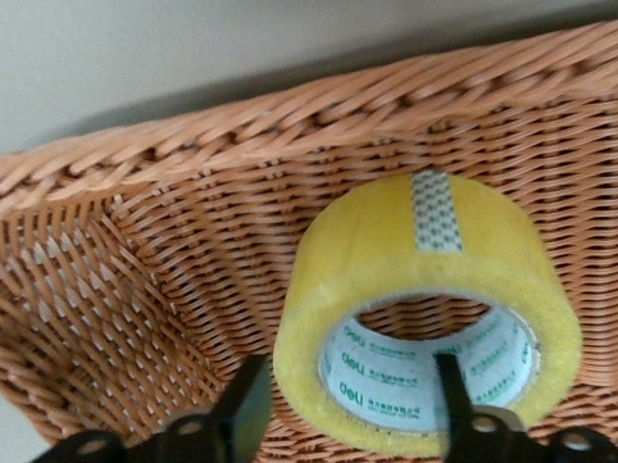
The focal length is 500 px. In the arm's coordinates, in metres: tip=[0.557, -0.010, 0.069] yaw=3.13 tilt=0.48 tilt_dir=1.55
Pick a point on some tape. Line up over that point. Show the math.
Tape: pixel (431, 231)
Spot straight below the gripper: (359, 247)
Offset right in the picture: about 0.028 m
Offset up in the picture: about 0.036 m
Picture right, in the arm's axes = (cos(yaw), sin(yaw)) = (cos(3.13), sin(3.13)) = (-1.000, 0.012)
Picture up, in the arm's axes = (-sin(yaw), cos(yaw)) = (-0.012, -1.000)
Move = offset right * picture right + offset up * picture up = 0.028 * (-1.000, 0.012) + 0.036 * (-0.012, -1.000) = (-0.028, -0.036) m
New position = tip + move = (0.557, -0.010) + (-0.028, -0.036) = (0.529, -0.046) m
Distance to move = sqrt((-0.028)^2 + (-0.036)^2) = 0.046 m
Already lined up (within 0.02 m)? 0.046 >= 0.02, so no
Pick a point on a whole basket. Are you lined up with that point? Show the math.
Whole basket: pixel (131, 249)
Spot straight below the gripper: (359, 247)
Offset right in the picture: about -0.099 m
Offset up in the picture: about 0.006 m
Picture right, in the arm's axes = (cos(yaw), sin(yaw)) = (cos(3.13), sin(3.13)) = (-1.000, 0.012)
Picture up, in the arm's axes = (-sin(yaw), cos(yaw)) = (-0.012, -1.000)
Move = offset right * picture right + offset up * picture up = -0.099 * (-1.000, 0.012) + 0.006 * (-0.012, -1.000) = (0.099, -0.007) m
New position = tip + move = (0.557, -0.010) + (0.099, -0.007) = (0.656, -0.017) m
Distance to move = sqrt(0.099^2 + (-0.007)^2) = 0.099 m
Lined up (within 0.02 m)? 0.099 >= 0.02, so no
